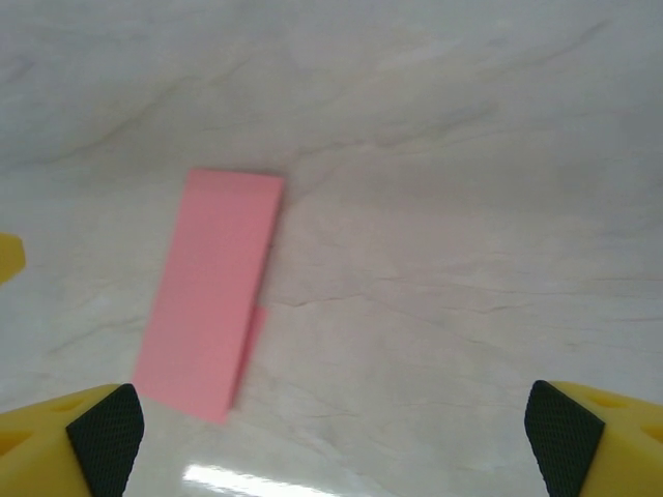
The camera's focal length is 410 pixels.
estimated depth of pixel (153, 101):
385 mm
the paper located at (211, 300) → pixel (153, 101) length:
203 mm
closer to camera (the paper located at (211, 300) vs pixel (566, 401)):
pixel (566, 401)
lens-to-pixel (343, 177) distance:
323 mm
farther of pixel (121, 19) and pixel (471, 421):
pixel (121, 19)
point-to-point distance pixel (337, 158)–pixel (471, 421):
215 mm
3D dist pixel (121, 19) to pixel (376, 18):
267 mm
lens-to-pixel (376, 18) distance:
340 mm
